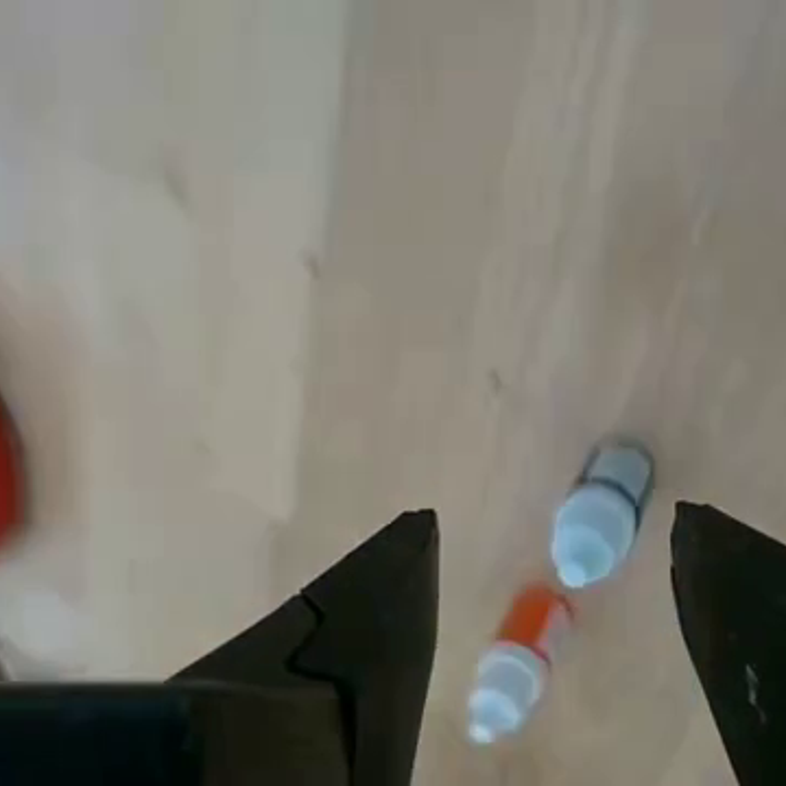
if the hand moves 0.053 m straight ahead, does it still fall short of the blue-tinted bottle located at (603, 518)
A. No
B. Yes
A. No
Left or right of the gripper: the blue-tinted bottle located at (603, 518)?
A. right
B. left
A. right
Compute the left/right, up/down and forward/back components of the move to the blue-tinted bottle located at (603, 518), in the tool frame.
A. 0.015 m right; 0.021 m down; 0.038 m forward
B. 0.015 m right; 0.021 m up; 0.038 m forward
A. 0.015 m right; 0.021 m down; 0.038 m forward
